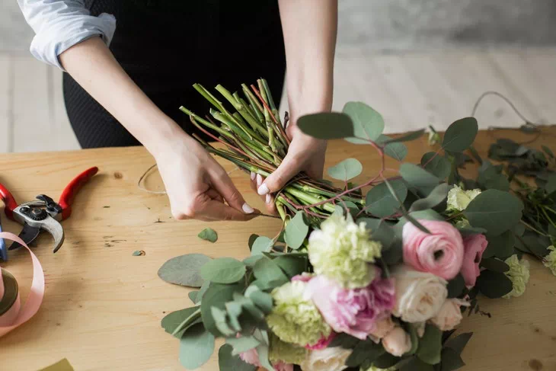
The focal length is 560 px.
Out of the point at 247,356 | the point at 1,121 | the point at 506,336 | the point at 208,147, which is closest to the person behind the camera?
the point at 247,356

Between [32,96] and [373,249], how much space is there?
2.06 metres

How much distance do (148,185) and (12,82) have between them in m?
1.57

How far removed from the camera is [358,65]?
8.80 feet

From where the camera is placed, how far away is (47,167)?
1.08 metres

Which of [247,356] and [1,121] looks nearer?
[247,356]

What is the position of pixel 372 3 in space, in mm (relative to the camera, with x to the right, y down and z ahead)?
(440, -852, 2633)

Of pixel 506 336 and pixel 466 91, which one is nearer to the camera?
pixel 506 336

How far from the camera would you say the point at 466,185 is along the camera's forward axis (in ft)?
3.65

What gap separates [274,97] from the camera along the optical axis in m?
1.44

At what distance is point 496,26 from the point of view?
2812 millimetres

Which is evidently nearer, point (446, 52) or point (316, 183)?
point (316, 183)

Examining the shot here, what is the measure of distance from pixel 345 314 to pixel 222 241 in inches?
16.0

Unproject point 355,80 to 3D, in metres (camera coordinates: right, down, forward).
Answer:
(0.36, -0.49, 2.61)

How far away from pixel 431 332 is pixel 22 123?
1.96m

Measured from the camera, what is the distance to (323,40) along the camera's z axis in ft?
3.48

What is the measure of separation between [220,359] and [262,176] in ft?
1.13

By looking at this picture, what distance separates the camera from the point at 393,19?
2.70m

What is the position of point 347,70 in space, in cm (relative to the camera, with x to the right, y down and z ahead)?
(33, -54, 265)

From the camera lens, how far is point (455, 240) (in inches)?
26.3

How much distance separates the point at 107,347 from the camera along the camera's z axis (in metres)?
0.82

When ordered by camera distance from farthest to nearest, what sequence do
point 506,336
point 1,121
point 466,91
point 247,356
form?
point 466,91 → point 1,121 → point 506,336 → point 247,356

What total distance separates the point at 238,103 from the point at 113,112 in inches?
8.6
